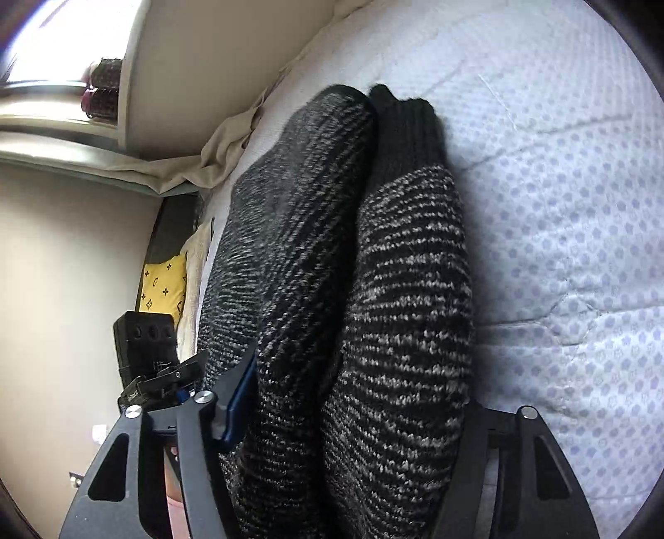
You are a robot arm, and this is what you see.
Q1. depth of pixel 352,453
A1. 6.8 centimetres

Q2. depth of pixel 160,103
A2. 58.9 centimetres

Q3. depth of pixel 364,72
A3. 20.1 centimetres

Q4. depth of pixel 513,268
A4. 7.7 centimetres

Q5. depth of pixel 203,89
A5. 58.3 centimetres

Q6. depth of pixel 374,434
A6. 6.3 centimetres

